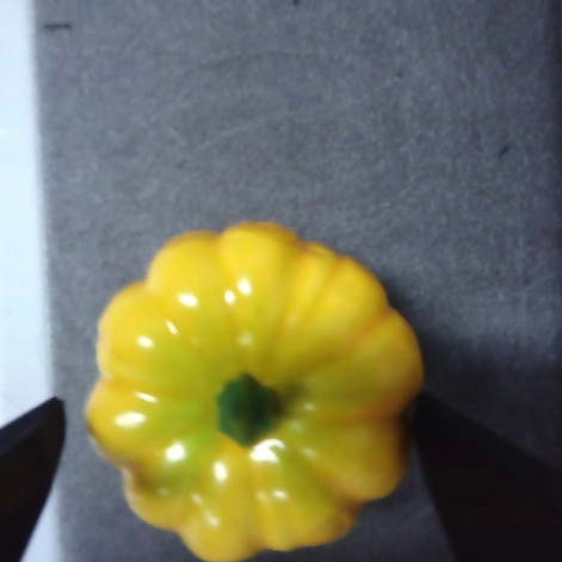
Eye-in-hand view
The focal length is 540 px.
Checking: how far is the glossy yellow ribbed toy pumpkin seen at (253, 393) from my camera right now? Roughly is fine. The distance between the lens and the glossy yellow ribbed toy pumpkin seen at (253, 393) is 11 cm.
